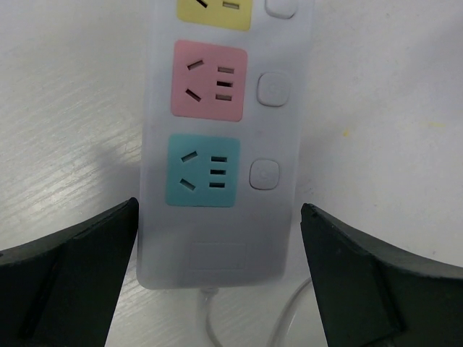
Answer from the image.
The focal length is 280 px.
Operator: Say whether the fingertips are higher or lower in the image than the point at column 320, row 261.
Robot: higher
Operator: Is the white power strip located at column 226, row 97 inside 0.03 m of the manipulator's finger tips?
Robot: no
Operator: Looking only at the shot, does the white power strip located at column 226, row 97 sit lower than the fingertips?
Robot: no
